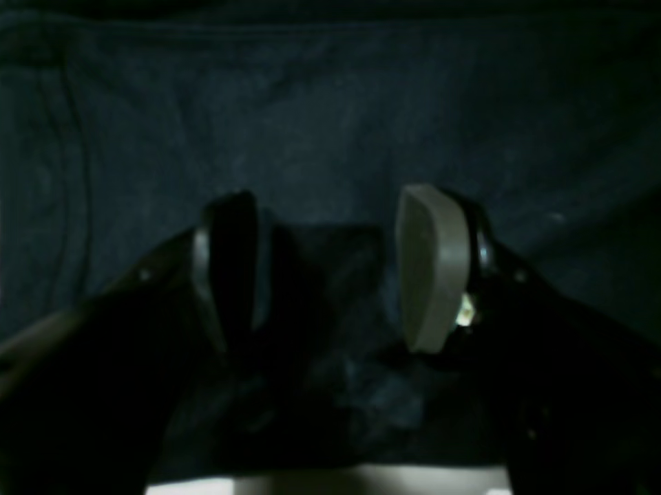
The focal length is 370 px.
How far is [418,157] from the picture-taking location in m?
0.13

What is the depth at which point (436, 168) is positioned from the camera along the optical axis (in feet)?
0.42

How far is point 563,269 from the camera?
0.12 meters

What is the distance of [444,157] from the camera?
12.9 cm

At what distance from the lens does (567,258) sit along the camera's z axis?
0.398 feet

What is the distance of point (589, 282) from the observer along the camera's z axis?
12.1 centimetres

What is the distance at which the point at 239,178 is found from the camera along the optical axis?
0.439ft

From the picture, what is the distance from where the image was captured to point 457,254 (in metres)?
0.07

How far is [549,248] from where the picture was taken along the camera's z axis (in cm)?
12.1
